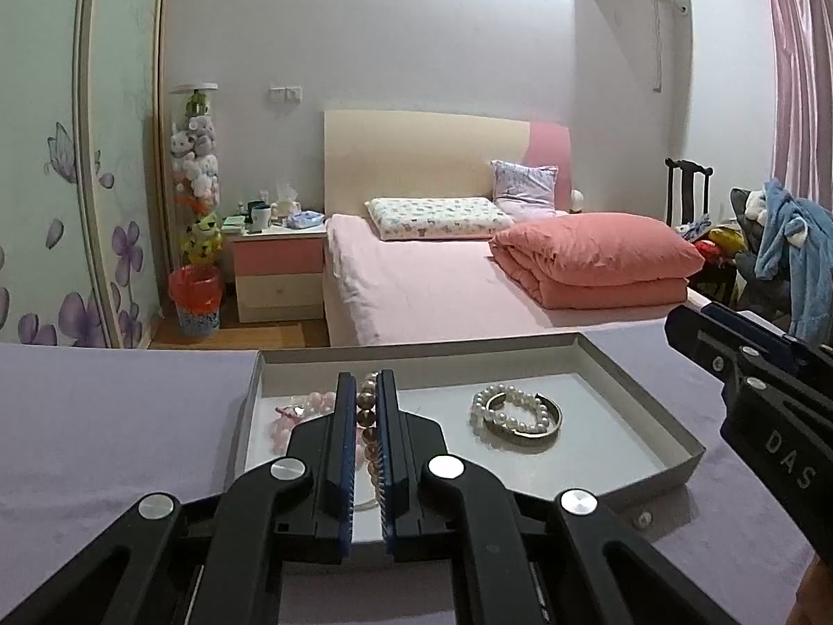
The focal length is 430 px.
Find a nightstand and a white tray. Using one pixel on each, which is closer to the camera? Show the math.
Nightstand: pixel (280, 263), depth ≈ 199.5 cm
White tray: pixel (617, 445), depth ≈ 29.0 cm
Comparison: 29.0 < 199.5
Answer: white tray
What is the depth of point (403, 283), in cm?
144.3
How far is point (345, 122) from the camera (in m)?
2.12
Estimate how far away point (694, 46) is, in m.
2.10
